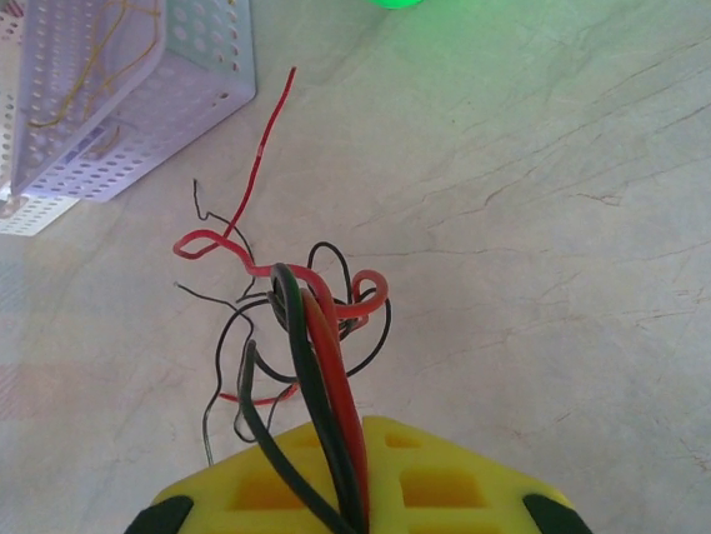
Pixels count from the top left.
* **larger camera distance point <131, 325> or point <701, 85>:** point <131, 325>
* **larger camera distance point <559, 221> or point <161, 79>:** point <161, 79>
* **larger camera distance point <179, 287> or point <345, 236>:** point <179, 287>
